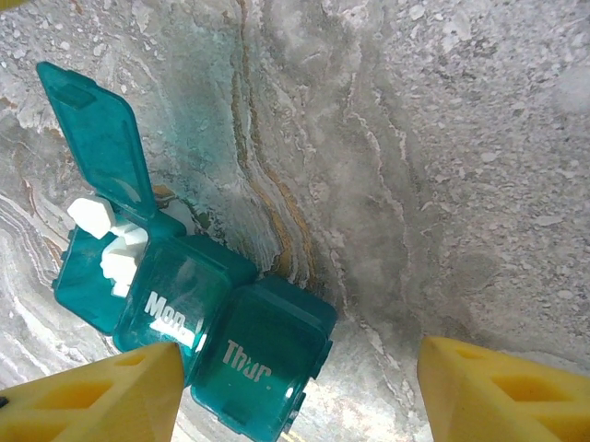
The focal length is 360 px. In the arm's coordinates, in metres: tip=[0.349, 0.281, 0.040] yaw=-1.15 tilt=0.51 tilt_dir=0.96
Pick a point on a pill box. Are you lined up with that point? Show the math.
Pill box: at (212, 323)
Where the gripper would land: (300, 357)
Gap right in the picture ≈ -0.024 m
Gap up in the picture ≈ 0.007 m
Picture right, in the arm's axes = (cos(yaw), sin(yaw)) = (cos(-1.15), sin(-1.15)) = (0.408, -0.913)
Picture up, in the arm's axes = (-sin(yaw), cos(yaw)) = (0.913, 0.408)
Move = gap right · picture right + gap up · picture up = -0.024 · (0.408, -0.913) + 0.007 · (0.913, 0.408) = (-0.003, 0.025) m
Target = tip + move = (0.349, 0.281) + (-0.003, 0.025) = (0.346, 0.306) m
Distance to move = √((-0.003)² + 0.025²) = 0.025 m
Lined up (within 0.02 m)? 0.025 ≥ 0.02, so no
